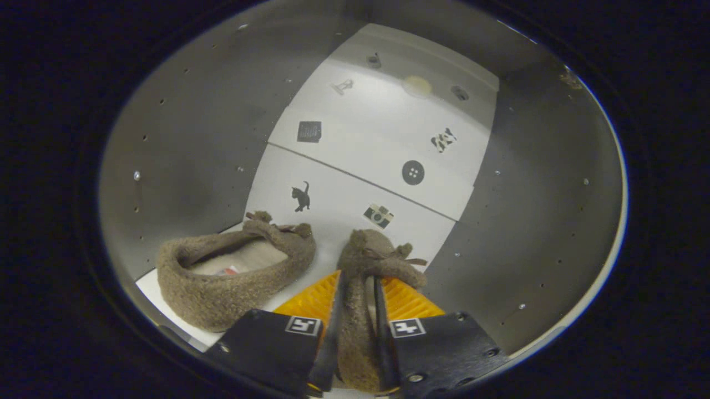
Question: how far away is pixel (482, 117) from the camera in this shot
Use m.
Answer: 0.26 m

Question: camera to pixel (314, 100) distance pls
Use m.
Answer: 0.25 m

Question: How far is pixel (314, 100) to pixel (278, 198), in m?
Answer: 0.20 m

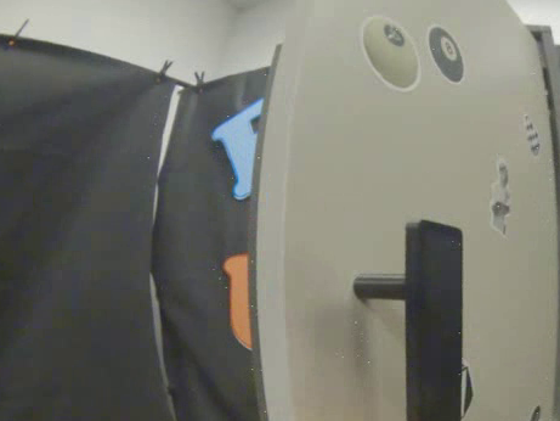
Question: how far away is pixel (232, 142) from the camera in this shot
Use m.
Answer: 1.19 m

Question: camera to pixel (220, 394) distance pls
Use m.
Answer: 1.00 m

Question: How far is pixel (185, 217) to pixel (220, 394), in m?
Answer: 0.59 m

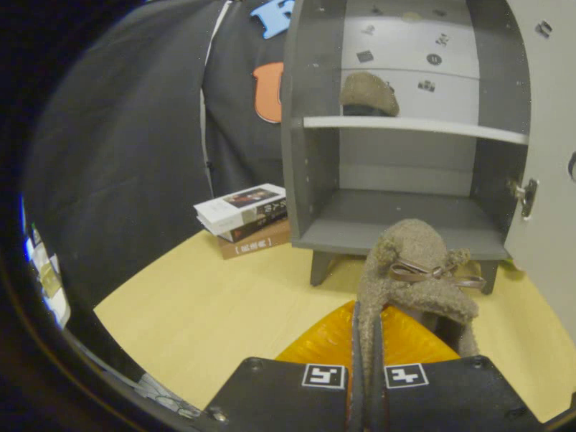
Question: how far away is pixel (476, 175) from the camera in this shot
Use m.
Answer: 0.40 m

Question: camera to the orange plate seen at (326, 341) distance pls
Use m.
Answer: 0.09 m

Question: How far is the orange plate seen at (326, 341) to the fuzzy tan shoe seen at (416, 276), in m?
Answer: 0.08 m

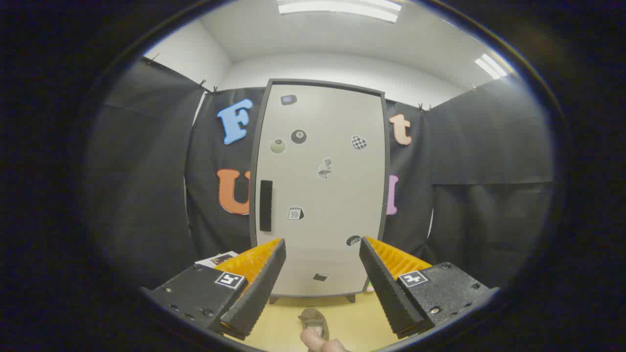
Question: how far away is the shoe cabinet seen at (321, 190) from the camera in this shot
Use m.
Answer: 0.41 m

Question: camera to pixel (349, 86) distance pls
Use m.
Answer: 0.41 m

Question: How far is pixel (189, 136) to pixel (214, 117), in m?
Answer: 0.28 m

